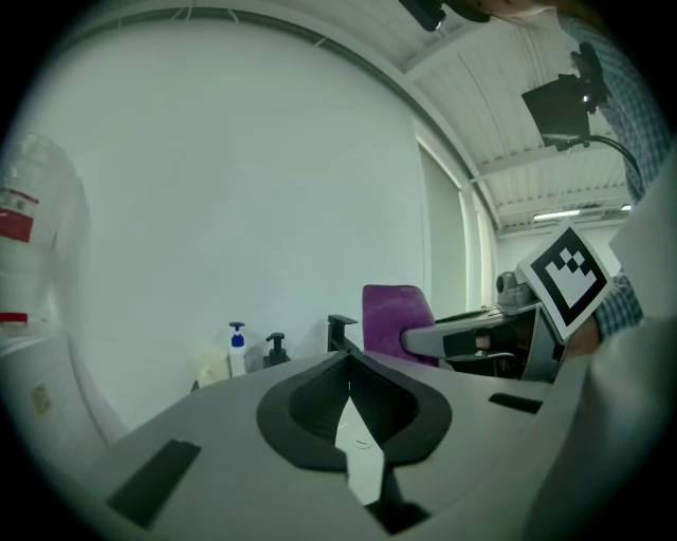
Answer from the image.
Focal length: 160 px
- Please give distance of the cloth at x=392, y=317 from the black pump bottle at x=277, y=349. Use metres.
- 0.452 m
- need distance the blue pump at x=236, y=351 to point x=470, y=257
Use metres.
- 2.975 m
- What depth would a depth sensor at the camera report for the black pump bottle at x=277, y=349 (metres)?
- 0.470 m
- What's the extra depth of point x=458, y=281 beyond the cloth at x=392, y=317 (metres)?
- 1.614 m
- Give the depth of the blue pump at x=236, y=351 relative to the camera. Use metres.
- 0.391 m
